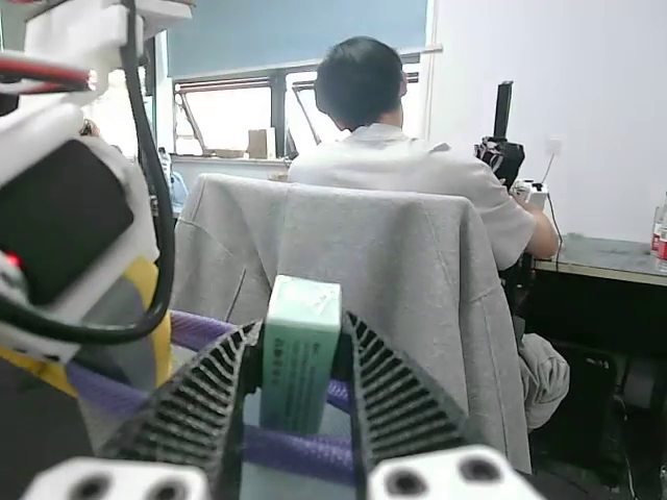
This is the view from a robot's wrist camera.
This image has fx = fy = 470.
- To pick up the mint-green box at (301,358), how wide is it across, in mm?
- approximately 19 mm
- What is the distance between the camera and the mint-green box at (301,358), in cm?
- approximately 12.6 cm
